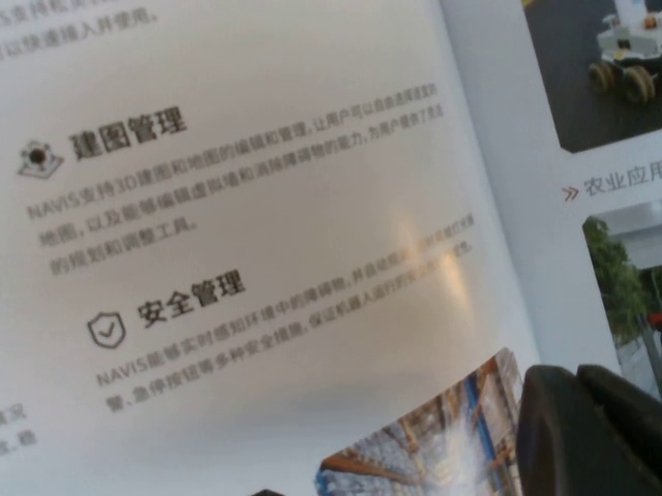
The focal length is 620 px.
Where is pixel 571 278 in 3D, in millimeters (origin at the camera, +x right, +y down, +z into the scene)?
(58, 5, 149)

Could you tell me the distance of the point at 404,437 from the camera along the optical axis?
0.428 ft

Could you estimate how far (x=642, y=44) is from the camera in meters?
0.133

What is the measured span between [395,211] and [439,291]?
20 millimetres

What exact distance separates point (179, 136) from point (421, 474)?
0.084 meters

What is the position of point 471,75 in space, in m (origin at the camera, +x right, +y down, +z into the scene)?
(0.034, -0.043, 0.148)

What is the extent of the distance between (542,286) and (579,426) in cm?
7.0

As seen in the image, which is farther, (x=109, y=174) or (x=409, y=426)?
(x=409, y=426)

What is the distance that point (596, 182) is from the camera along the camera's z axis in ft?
0.468

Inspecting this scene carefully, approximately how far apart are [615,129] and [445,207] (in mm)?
41

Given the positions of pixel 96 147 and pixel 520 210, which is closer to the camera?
pixel 96 147

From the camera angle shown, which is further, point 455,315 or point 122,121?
point 455,315

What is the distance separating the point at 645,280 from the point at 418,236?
0.055m

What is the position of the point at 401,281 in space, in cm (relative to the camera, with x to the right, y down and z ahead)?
(1.6, 0.5, 13.1)

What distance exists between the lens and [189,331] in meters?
0.115

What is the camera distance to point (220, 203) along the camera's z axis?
116 mm

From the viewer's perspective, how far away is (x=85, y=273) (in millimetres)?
109

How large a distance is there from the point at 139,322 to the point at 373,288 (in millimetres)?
46

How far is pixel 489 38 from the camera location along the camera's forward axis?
0.476 ft

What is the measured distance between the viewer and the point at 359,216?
5.01 inches

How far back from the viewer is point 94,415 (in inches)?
4.37
